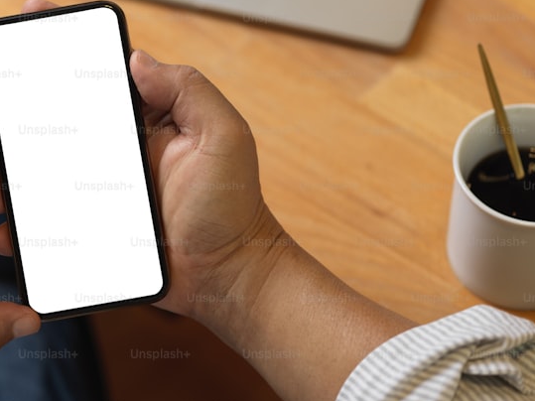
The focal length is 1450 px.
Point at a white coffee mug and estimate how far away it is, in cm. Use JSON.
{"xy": [524, 243], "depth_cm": 70.0}
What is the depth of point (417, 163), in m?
0.805
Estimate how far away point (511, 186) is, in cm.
72.6
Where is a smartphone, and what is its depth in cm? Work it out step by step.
Position in the image: (72, 159)
Endpoints: (46, 10), (99, 308)
Size in the image = √((99 − 46)² + (308 − 10)²) = 303 px
True size ≈ 15.7 cm
Depth = focal length × true size / size in the image = 1450 × 15.7 / 303 = 75.1 cm
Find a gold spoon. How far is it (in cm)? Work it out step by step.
Position in the image: (501, 117)
Endpoints: (478, 44), (521, 179)
Size in the image = √((521 − 478)² + (179 − 44)²) = 142 px
True size ≈ 7.1 cm
Depth = focal length × true size / size in the image = 1450 × 7.1 / 142 = 72.5 cm
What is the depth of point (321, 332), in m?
0.723
